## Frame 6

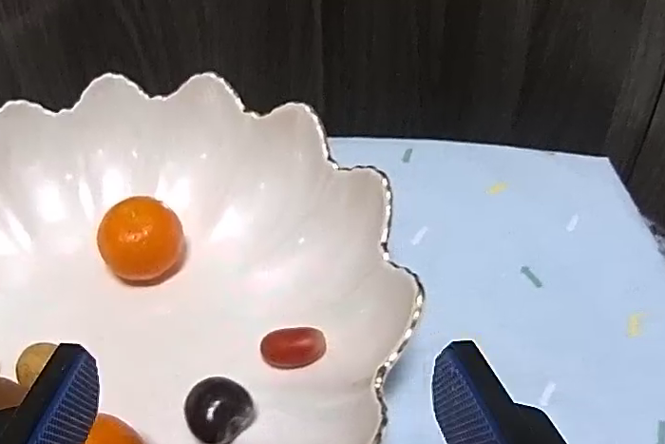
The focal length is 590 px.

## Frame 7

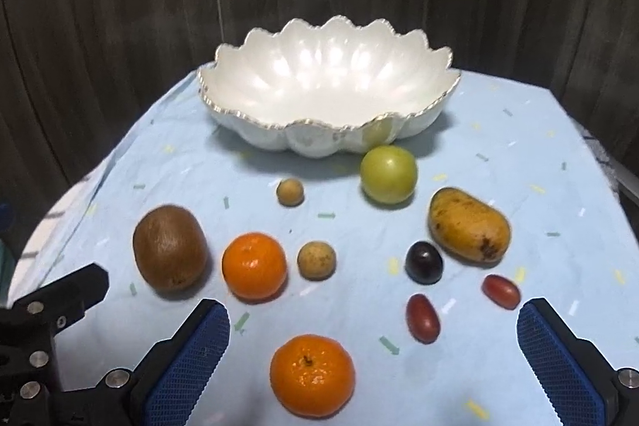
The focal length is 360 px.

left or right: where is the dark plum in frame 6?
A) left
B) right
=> A
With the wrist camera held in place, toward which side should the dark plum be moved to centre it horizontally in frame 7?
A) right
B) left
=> B
